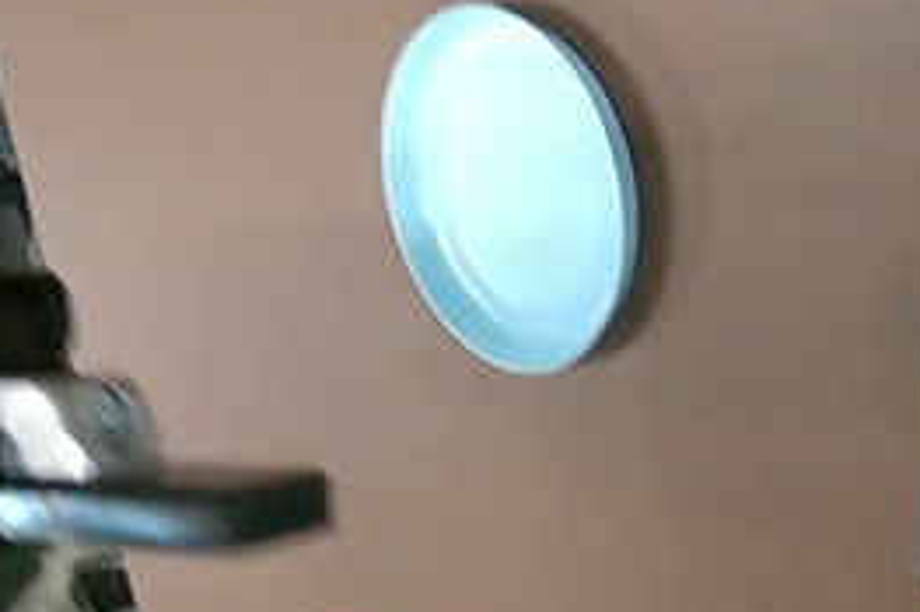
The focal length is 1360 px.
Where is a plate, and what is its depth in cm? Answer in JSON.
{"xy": [512, 187], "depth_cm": 68.3}
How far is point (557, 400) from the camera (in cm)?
71.5
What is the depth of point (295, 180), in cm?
85.5
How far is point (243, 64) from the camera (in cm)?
86.4
